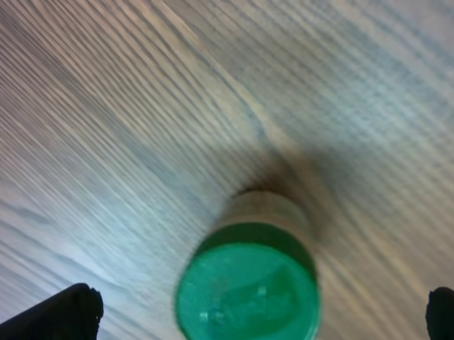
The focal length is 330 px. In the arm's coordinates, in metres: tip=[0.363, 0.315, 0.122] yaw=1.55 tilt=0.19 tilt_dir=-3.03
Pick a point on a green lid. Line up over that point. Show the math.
Green lid: pixel (248, 299)
Spot straight below the gripper: (272, 243)
Offset right in the image: about -0.010 m
Offset up in the image: about -0.021 m
Image right, in the arm's axes = (cos(yaw), sin(yaw)) = (cos(1.55), sin(1.55)) = (0.021, 1.000)
Image up, in the arm's axes = (-sin(yaw), cos(yaw)) = (-1.000, 0.021)
Move = offset right * image right + offset up * image up = -0.010 * (0.021, 1.000) + (-0.021) * (-1.000, 0.021) = (0.021, -0.010) m
Target = tip + move = (0.363, 0.315) + (0.021, -0.010) = (0.384, 0.305) m
Distance to move = sqrt(0.021^2 + (-0.010)^2) = 0.023 m
Lined up before the move (within 0.02 m)? 0.023 >= 0.02, so no
